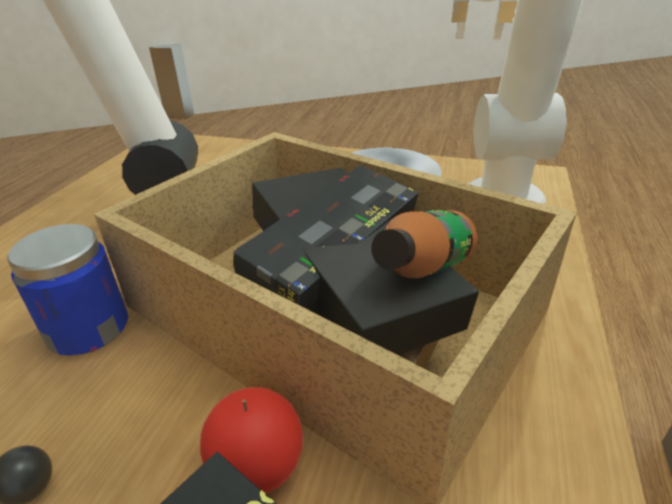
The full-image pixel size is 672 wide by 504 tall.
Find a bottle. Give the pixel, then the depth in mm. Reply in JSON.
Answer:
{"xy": [424, 243], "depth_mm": 357}

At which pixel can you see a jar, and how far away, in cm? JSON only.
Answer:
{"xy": [68, 288], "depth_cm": 42.5}

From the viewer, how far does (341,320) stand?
0.373 meters

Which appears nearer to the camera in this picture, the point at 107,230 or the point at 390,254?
the point at 390,254

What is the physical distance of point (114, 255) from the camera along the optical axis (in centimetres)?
48.1

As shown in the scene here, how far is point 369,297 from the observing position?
1.221 ft

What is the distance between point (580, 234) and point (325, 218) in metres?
0.372

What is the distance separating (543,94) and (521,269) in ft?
0.881

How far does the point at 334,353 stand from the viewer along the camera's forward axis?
0.322 metres

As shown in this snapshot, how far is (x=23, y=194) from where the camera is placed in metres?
2.162

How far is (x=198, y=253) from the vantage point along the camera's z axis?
22.64 inches

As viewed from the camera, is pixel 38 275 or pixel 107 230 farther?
pixel 107 230

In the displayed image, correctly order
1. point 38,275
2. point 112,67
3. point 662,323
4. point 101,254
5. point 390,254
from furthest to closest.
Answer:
point 662,323
point 112,67
point 101,254
point 38,275
point 390,254

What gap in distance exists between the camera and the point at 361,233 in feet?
1.449

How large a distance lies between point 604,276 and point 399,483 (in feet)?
4.826

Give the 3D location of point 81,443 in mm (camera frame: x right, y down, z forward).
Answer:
(-210, 158, 392)

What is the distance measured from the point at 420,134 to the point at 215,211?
2219mm

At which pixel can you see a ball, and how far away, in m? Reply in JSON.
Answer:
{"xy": [20, 476], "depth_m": 0.332}

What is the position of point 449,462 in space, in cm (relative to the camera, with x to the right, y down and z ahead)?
(7.6, 14.1, 32.3)

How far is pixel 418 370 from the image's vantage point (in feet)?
0.963
